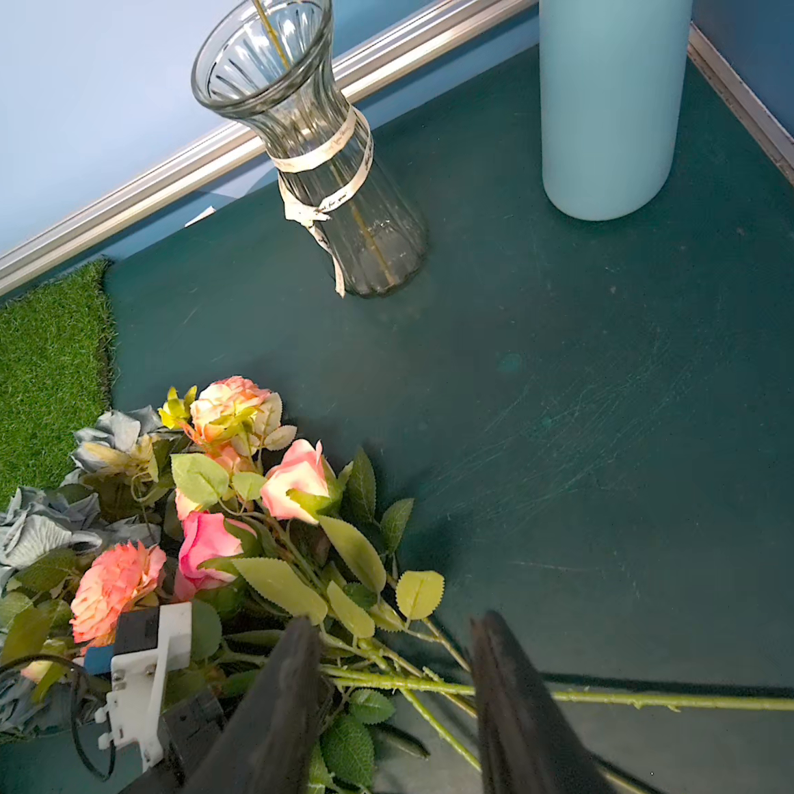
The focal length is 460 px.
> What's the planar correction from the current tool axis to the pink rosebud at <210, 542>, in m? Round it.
left by 0.14 / down by 0.16
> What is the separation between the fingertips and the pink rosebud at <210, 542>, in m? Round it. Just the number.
0.29
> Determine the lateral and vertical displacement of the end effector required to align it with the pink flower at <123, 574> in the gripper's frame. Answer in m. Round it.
left by 0.19 / down by 0.16
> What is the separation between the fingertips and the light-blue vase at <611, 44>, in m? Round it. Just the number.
0.32
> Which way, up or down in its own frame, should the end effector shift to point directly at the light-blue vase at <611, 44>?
up
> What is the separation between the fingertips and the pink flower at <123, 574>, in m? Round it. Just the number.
0.30
